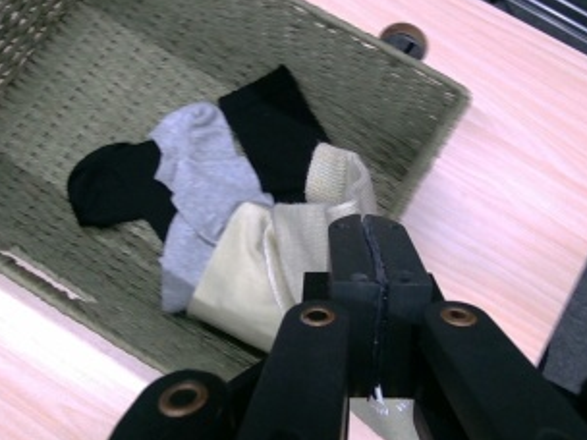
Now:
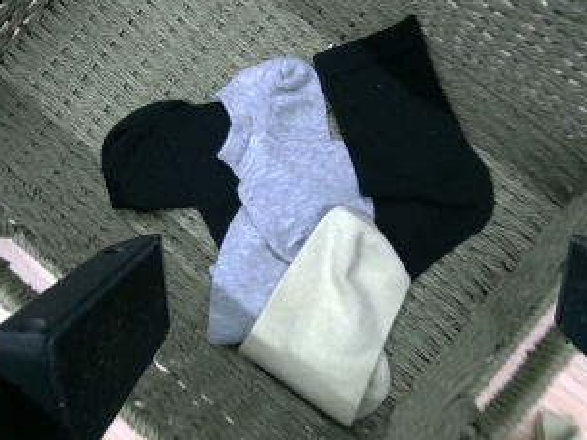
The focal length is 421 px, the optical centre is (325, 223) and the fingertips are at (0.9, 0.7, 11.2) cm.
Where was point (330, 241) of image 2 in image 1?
[243, 226]
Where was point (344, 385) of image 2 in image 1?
[265, 325]
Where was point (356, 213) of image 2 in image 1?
[259, 204]
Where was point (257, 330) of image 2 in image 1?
[198, 294]
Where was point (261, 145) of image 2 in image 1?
[186, 166]
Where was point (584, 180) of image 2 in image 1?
[414, 162]
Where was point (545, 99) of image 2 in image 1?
[376, 111]
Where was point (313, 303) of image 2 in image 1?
[236, 271]
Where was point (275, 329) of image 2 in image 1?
[210, 291]
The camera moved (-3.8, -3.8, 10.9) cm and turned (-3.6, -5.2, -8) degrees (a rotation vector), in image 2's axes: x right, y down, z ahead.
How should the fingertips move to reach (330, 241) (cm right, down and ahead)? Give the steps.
In image 1: (243, 226)
Lens distortion: small
Without the rotation = (243, 226) rotated by (3.6, 5.2, 8) degrees = (284, 191)
Shift in y = 191 - 241 = -50 px
Pixels from centre = 191 - 223 = -32 px
Depth = (focal length * move down - pixels from centre * move ahead) / shift = (421 * (-3.8) - (-32) * 10.9) / (-50) = (-1599.8 - (-348.8)) / (-50) = -1251 / (-50) = 25.0 cm
Right of the camera = (x - centre x) * depth / focal length = (330 - 325) * 25.0 / 421 = 0.3 cm
Down from the camera = (y - centre y) * depth / focal length = (241 - 223) * 25.0 / 421 = 1.1 cm
From the fingertips = (right, down, depth) - fingertips = (0.3, 1.1, 25.0) - (0.9, 0.7, 11.2) = (-0.6, 0.4, 13.8) cm
Would the fingertips close on that exact spot? no
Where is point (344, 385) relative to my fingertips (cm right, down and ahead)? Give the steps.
In image 1: (265, 325)
Lens distortion: small
Without the rotation = (265, 325) rotated by (3.6, 5.2, 8) degrees = (293, 290)
Shift in y = 290 - 385 = -95 px
Pixels from centre = 290 - 223 = 67 px
Depth = (focal length * move down - pixels from centre * move ahead) / shift = (421 * (-3.8) - 67 * 10.9) / (-95) = (-1599.8 - 730.3) / (-95) = -2330.1 / (-95) = 24.5 cm
Right of the camera = (x - centre x) * depth / focal length = (344 - 325) * 24.5 / 421 = 1.1 cm
Down from the camera = (y - centre y) * depth / focal length = (385 - 223) * 24.5 / 421 = 9.4 cm
From the fingertips = (right, down, depth) - fingertips = (1.1, 9.4, 24.5) - (0.9, 0.7, 11.2) = (0.2, 8.7, 13.3) cm
Would the fingertips close on that exact spot? no
